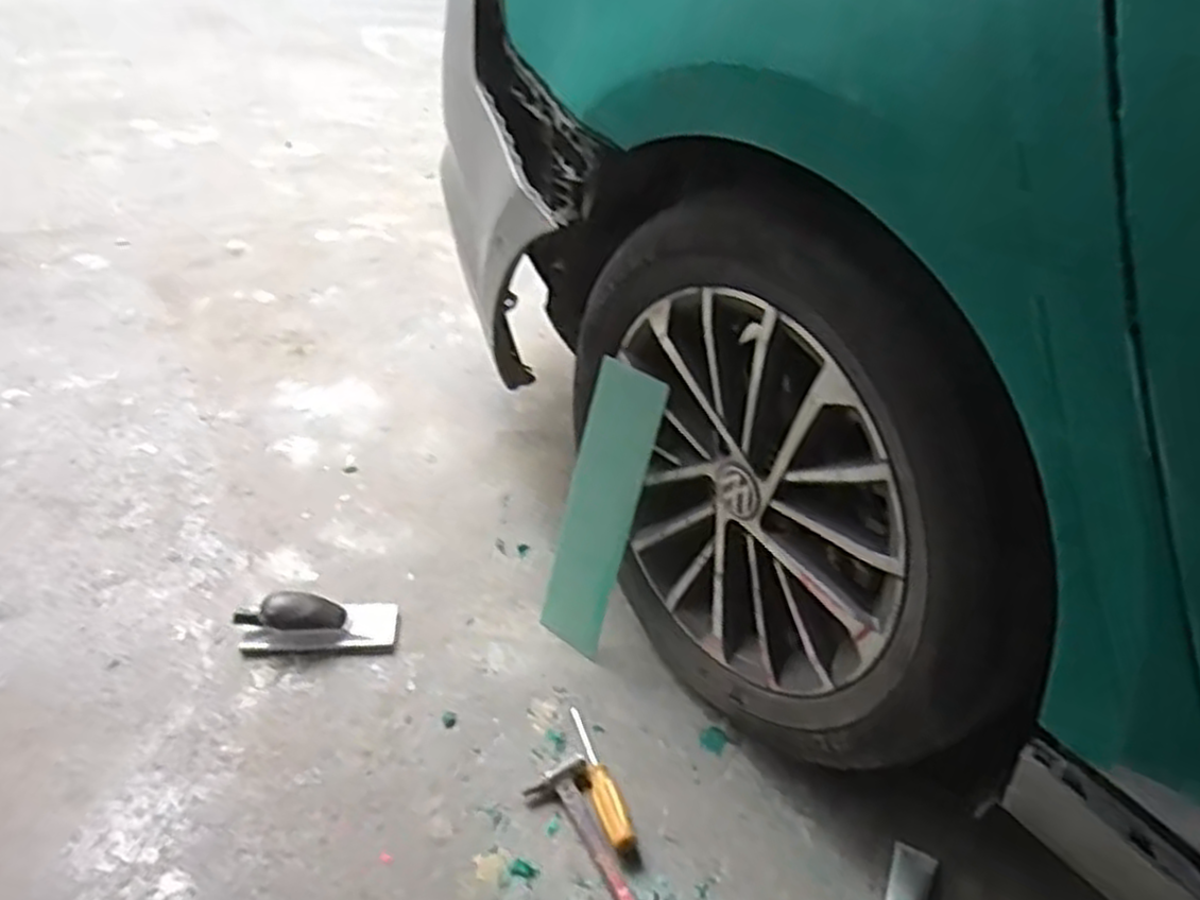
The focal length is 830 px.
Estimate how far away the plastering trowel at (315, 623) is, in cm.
111.1
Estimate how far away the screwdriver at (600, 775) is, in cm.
97.1
